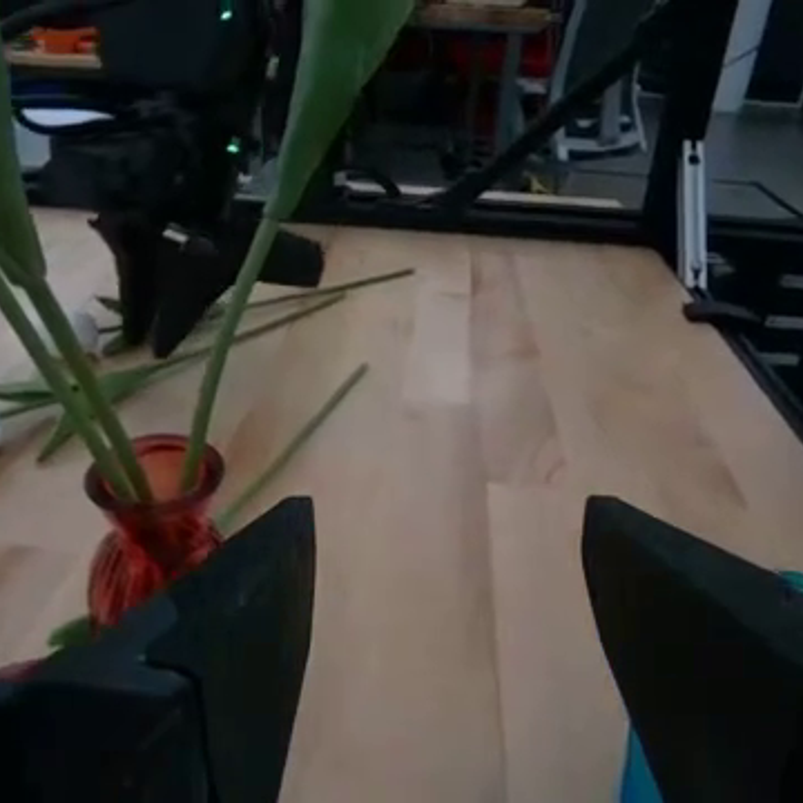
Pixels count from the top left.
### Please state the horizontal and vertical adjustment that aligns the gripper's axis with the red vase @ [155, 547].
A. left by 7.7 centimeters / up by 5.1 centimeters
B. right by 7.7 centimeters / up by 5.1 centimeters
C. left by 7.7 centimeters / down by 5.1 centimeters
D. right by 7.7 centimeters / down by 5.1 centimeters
C

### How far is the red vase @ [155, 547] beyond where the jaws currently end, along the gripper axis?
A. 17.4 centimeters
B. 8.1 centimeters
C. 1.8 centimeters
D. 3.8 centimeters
B

